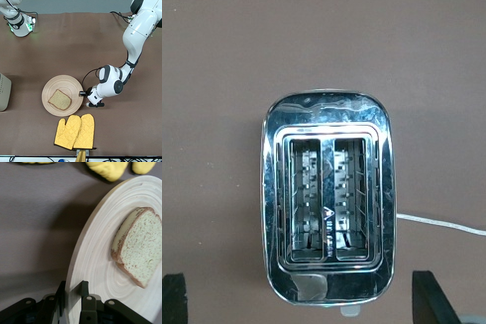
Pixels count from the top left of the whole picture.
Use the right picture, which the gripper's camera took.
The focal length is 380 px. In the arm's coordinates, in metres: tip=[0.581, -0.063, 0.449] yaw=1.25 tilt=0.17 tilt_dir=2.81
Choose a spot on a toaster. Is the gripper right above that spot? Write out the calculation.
Toaster: at (329, 196)
Going straight down, the gripper lands at: (314, 199)
Error right in the picture: about 0.018 m
Error up in the picture: about 0.009 m
Picture right, in the arm's axes = (cos(yaw), sin(yaw)) = (cos(1.25), sin(1.25)) = (0.315, 0.949)
Picture up, in the arm's axes = (-sin(yaw), cos(yaw)) = (-0.949, 0.315)
Move = error right * picture right + error up * picture up = 0.018 * (0.315, 0.949) + 0.009 * (-0.949, 0.315) = (-0.003, 0.020) m
Goal = tip + move = (0.581, -0.063) + (-0.003, 0.020) = (0.578, -0.043) m
Length of the move = sqrt((-0.003)^2 + 0.020^2) = 0.02022 m
Lined up (within 0.02 m)? 0.02022 >= 0.02, so no
